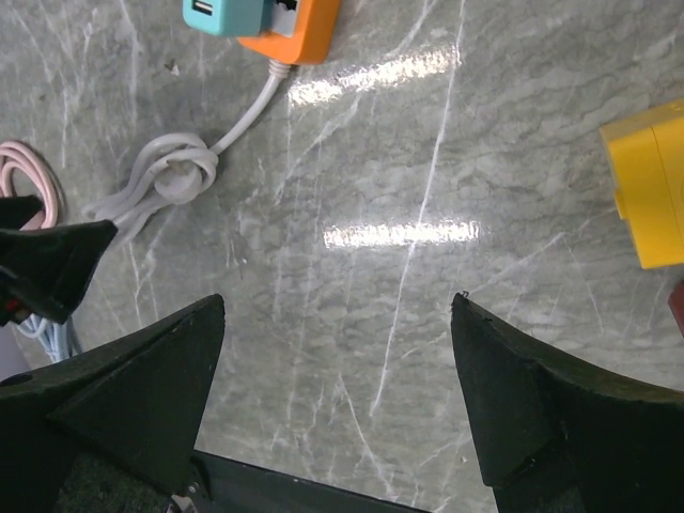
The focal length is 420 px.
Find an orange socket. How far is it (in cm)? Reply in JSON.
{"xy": [307, 47], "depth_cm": 24.1}
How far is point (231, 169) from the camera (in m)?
0.33
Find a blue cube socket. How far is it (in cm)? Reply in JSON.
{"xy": [229, 18], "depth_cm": 20.6}
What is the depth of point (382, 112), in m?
0.26
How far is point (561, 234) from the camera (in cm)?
24.4
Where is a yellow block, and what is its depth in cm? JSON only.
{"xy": [644, 143], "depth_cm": 16.2}
